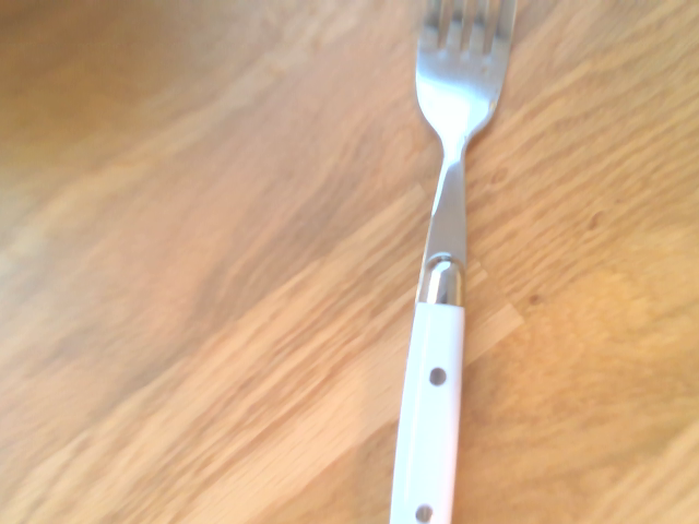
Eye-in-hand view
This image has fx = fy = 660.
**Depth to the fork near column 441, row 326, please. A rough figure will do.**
177 mm

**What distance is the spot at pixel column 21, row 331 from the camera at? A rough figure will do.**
188 mm

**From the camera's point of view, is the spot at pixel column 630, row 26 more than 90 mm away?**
yes

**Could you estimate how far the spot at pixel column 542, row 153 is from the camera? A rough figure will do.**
196 mm

